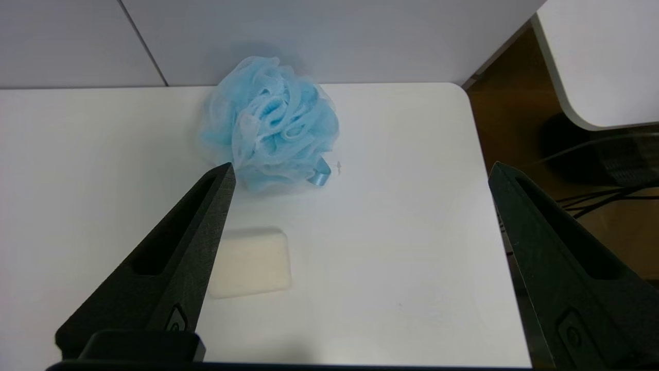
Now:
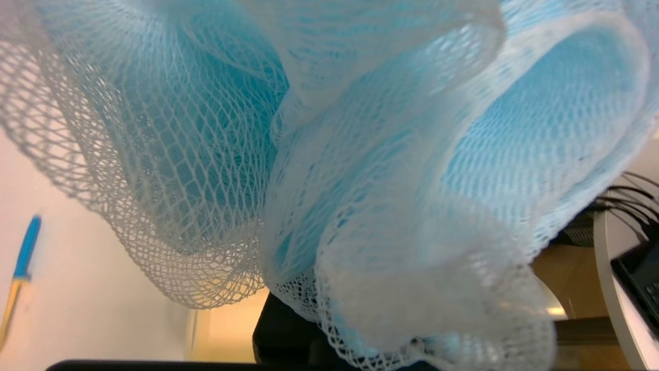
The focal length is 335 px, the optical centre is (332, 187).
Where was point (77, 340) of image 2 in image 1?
out of view
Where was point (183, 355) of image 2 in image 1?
out of view
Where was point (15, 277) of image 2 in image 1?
out of view
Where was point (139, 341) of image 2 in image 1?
out of view
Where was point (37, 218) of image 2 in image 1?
out of view
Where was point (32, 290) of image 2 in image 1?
out of view
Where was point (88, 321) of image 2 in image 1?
out of view
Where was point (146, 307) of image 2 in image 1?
out of view
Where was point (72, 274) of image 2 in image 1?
out of view
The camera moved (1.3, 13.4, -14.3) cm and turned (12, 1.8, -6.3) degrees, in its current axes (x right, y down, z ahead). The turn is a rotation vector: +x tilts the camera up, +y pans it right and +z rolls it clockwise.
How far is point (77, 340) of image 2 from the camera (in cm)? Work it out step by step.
Match in image 1: out of view, so can't triangulate
Depth by eye ≈ 37.1 cm
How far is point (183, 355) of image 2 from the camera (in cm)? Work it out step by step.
Match in image 1: out of view, so can't triangulate
Depth by eye ≈ 38.9 cm
